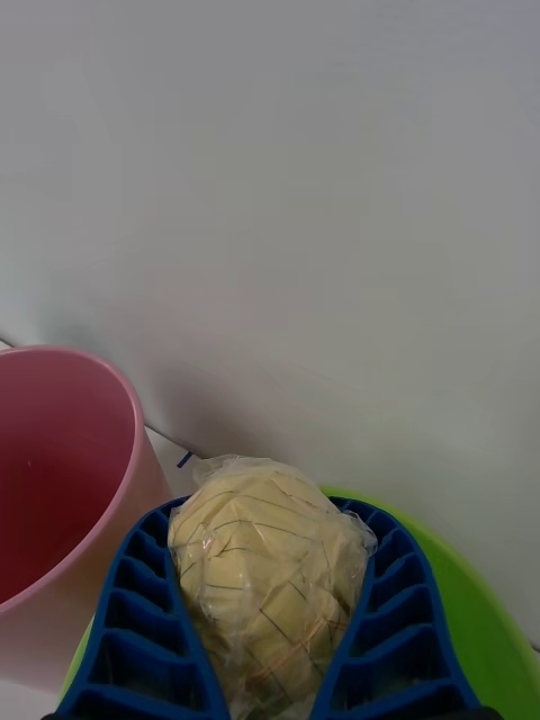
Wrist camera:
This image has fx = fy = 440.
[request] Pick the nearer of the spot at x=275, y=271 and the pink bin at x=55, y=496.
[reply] The spot at x=275, y=271.
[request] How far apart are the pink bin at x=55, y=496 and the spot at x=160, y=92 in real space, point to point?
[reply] 30.2 cm.
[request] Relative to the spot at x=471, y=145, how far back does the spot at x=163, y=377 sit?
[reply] 25.2 cm.
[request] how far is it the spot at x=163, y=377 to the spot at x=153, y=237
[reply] 15.4 cm.
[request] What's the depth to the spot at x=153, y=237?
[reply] 31.4 cm.
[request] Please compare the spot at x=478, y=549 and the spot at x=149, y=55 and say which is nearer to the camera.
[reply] The spot at x=149, y=55.
